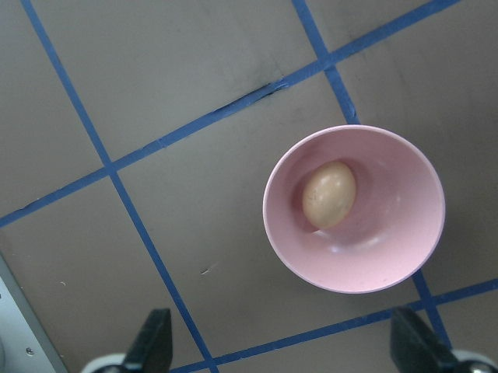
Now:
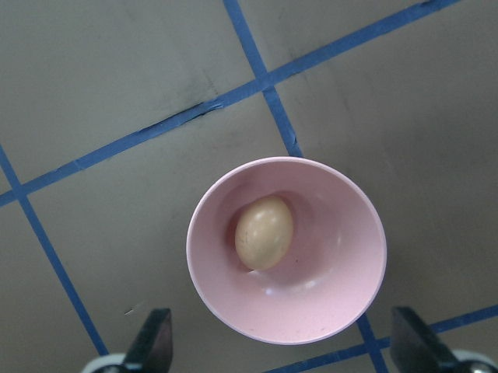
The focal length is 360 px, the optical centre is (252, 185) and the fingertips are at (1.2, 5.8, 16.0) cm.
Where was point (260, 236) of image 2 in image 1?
[325, 199]
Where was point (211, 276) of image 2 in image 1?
[283, 235]
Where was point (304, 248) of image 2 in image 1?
[364, 210]
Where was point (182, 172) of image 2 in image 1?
[252, 146]
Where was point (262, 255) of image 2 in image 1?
[327, 216]
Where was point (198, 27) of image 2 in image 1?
[265, 16]
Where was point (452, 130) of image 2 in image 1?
out of view
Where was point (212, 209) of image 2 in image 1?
[283, 176]
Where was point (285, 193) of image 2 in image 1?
[347, 160]
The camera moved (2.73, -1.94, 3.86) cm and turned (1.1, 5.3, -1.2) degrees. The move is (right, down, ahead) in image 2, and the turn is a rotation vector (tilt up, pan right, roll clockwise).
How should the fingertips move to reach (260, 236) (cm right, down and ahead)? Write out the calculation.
Same point in image 1: (325, 199)
Lens distortion: small
Without the rotation = (325, 199) rotated by (-1.1, -5.3, 1.2) degrees = (291, 207)
Shift in x = 291 - 260 = 31 px
Pixels from centre = 291 - 252 = 39 px
Depth = (focal length × move right - pixels from centre × move ahead) / shift = (360 × 2.73 - 39 × 3.86) / 31 = (982.8 - 150.54) / 31 = 832.26 / 31 = 26.8 cm
Right of the camera = (x - centre x) × depth / focal length = (260 - 252) × 26.8 / 360 = 0.6 cm
Down from the camera = (y - centre y) × depth / focal length = (236 - 185) × 26.8 / 360 = 3.8 cm
From the fingertips = (right, down, depth) - fingertips = (0.6, 3.8, 26.8) - (1.2, 5.8, 16.0) = (-0.6, -2.0, 10.8) cm
Between the fingers? no
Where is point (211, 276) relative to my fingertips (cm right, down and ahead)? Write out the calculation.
Same point in image 1: (283, 235)
Lens distortion: small
Without the rotation = (283, 235) rotated by (-1.1, -5.3, 1.2) degrees = (249, 242)
Shift in x = 249 - 211 = 38 px
Pixels from centre = 249 - 252 = -3 px
Depth = (focal length × move right - pixels from centre × move ahead) / shift = (360 × 2.73 - (-3) × 3.86) / 38 = (982.8 - (-11.58)) / 38 = 994.38 / 38 = 26.2 cm
Right of the camera = (x - centre x) × depth / focal length = (211 - 252) × 26.2 / 360 = -3.0 cm
Down from the camera = (y - centre y) × depth / focal length = (276 - 185) × 26.2 / 360 = 6.6 cm
From the fingertips = (right, down, depth) - fingertips = (-3.0, 6.6, 26.2) - (1.2, 5.8, 16.0) = (-4.2, 0.8, 10.2) cm
Between the fingers? no
